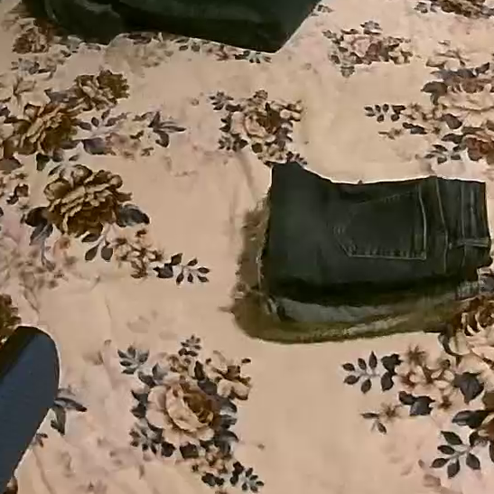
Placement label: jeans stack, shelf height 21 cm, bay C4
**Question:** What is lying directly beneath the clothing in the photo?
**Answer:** A pale fabric with a floral pattern lies beneath the clothing.

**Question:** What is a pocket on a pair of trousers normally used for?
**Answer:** It is normally used for carrying small personal items.

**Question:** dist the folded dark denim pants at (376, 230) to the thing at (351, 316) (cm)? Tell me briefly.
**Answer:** Straight line: 12.3 cm.

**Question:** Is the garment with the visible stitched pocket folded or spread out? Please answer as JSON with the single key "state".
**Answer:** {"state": "folded"}

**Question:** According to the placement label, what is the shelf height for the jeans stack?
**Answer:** 21 cm

